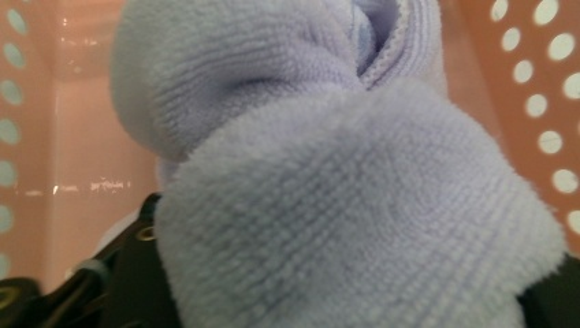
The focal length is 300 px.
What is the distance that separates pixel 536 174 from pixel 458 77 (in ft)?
0.18

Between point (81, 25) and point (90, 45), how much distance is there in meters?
0.01

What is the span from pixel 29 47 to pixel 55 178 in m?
0.06

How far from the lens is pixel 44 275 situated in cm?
11.5

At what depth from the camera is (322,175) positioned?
0.169 ft

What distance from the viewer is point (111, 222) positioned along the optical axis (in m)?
0.12

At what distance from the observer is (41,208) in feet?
0.39

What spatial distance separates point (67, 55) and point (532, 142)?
0.679 feet

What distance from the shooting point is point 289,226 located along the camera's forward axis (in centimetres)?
5.1

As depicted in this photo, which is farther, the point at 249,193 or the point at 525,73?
the point at 525,73

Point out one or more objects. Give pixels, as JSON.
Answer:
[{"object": "towel", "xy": [356, 226]}]

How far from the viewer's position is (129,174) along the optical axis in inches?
5.02

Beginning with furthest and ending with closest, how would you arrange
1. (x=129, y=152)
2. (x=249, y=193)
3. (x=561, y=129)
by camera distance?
(x=129, y=152), (x=561, y=129), (x=249, y=193)

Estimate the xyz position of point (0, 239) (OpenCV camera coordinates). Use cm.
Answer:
(-10.2, 2.7, 10.4)

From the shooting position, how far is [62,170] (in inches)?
5.00

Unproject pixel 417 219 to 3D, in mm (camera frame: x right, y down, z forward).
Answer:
(23, 10, 53)

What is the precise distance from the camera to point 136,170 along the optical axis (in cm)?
12.8

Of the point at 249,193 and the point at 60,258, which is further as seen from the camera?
the point at 60,258
